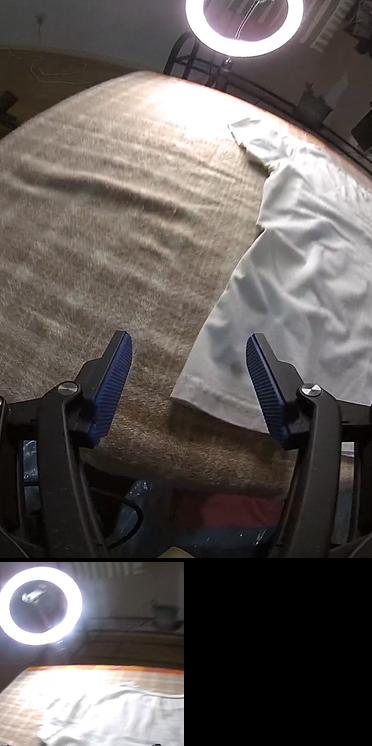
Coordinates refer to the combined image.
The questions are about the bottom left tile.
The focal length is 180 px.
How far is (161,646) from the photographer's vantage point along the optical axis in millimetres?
1201

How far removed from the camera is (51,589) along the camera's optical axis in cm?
50.0

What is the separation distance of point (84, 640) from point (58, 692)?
3.238 ft

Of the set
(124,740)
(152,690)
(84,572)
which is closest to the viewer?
(124,740)

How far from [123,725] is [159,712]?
8.6cm

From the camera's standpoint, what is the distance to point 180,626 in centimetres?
92.6

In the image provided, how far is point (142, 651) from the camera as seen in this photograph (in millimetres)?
1184

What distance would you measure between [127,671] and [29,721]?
0.302m

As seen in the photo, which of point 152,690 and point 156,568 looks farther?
point 156,568

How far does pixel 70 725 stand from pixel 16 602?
1.249ft

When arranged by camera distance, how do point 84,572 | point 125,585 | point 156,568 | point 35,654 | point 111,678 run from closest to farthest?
point 111,678, point 84,572, point 156,568, point 125,585, point 35,654

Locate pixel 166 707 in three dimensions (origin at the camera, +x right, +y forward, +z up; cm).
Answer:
(16.8, 35.8, -11.1)

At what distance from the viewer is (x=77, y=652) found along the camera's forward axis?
1.310 meters

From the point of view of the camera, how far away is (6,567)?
1.523 m

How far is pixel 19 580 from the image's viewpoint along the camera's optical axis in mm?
449

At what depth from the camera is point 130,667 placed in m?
0.522

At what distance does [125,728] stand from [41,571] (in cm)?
45.7

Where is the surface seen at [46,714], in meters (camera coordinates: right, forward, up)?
(-0.112, 0.413, -0.148)

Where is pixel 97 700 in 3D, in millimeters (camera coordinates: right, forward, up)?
(14, 425, -112)

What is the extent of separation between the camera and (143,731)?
0.318 metres

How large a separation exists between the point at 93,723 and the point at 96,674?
185 mm

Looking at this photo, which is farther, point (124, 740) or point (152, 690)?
point (152, 690)

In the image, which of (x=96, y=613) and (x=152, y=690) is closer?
(x=152, y=690)
